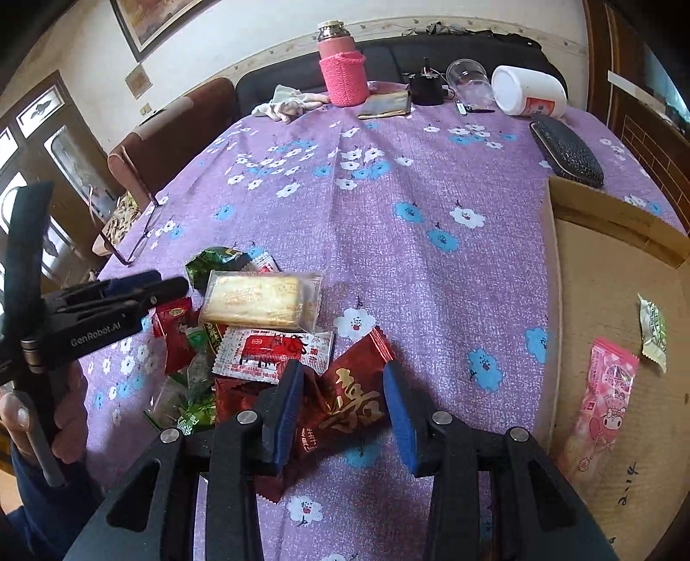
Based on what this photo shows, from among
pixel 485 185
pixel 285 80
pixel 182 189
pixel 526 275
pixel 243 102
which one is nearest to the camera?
pixel 526 275

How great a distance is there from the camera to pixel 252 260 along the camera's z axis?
0.728 feet

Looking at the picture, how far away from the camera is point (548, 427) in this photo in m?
0.08

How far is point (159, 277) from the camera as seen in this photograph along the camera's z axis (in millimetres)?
205

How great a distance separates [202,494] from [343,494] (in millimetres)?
94

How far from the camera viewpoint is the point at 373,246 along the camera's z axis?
19.1 cm

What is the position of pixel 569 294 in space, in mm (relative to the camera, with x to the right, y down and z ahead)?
(153, -2, 128)

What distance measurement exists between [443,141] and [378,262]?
0.20m

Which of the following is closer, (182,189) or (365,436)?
(365,436)

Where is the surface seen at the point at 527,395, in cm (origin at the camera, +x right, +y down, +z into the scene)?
(10.1, 5.3, 11.1)

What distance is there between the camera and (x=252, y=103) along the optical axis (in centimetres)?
121.2

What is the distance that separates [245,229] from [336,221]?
10.1 cm

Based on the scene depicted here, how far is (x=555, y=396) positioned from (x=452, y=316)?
0.08m

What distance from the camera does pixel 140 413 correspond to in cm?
16.5

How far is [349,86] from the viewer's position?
0.37 meters

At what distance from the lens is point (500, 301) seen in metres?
0.14

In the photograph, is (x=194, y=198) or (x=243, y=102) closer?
(x=194, y=198)

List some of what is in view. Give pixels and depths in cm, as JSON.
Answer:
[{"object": "purple tablecloth", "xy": [387, 216], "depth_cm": 19.7}, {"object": "dark red snack packet", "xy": [345, 401], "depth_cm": 11.7}]
